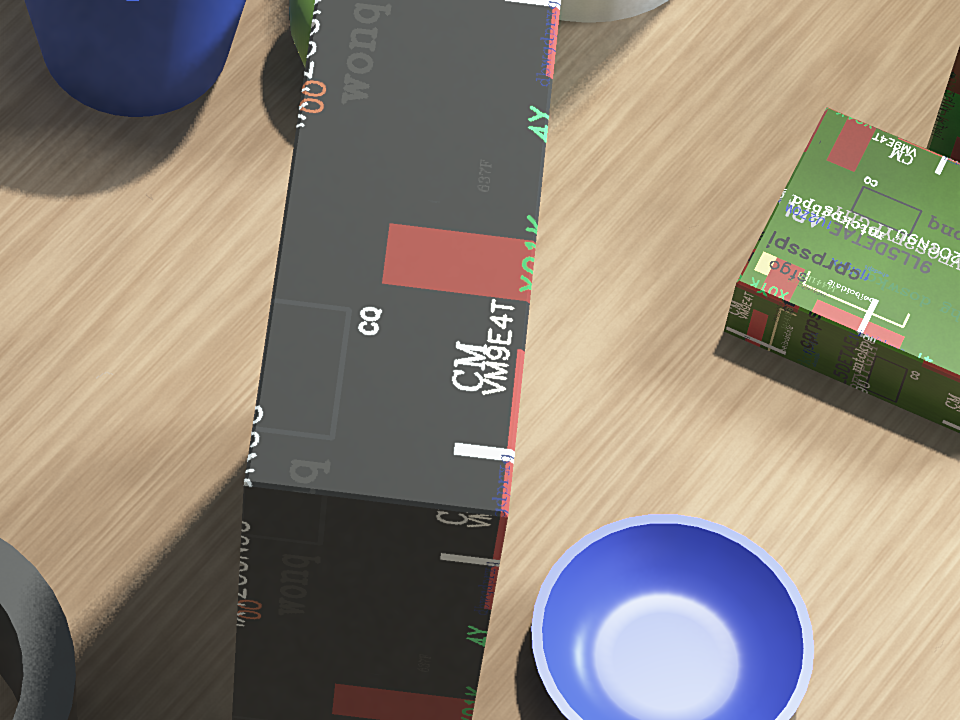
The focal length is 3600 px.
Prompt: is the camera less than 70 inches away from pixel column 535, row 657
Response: yes

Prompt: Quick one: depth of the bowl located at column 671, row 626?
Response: 41.2 inches

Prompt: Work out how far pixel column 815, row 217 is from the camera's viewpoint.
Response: 43.2 inches

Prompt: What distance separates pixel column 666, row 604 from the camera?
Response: 41.4 inches

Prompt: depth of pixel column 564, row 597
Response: 41.0 inches

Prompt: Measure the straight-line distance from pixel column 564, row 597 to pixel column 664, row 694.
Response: 1.6 inches

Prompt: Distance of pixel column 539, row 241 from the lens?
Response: 44.1 inches

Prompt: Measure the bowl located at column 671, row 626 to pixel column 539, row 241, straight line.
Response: 5.5 inches

